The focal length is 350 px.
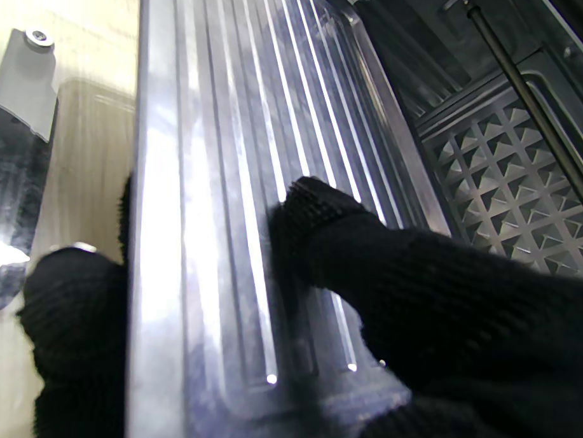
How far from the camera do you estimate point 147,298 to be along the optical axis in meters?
0.06

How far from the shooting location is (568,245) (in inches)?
9.18

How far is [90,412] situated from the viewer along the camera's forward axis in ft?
0.20

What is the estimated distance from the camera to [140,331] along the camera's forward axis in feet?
0.20

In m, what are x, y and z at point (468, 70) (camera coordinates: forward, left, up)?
(0.276, -0.141, 0.118)

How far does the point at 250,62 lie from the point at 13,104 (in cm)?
9.7

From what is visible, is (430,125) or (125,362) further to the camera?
(430,125)

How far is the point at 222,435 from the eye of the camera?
6.8 cm

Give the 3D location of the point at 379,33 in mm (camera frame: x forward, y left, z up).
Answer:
(238, -61, 127)

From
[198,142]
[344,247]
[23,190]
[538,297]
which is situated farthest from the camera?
[23,190]

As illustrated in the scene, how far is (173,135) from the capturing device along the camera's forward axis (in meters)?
0.08

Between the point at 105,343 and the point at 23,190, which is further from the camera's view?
the point at 23,190

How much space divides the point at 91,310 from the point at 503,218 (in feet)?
0.95

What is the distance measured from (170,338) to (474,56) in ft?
0.97

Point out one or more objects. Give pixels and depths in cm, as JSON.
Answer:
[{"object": "ribbed tray", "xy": [233, 185], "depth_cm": 9.9}]

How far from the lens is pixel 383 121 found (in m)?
0.18

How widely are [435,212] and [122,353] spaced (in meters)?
0.14

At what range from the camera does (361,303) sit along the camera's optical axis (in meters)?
0.07
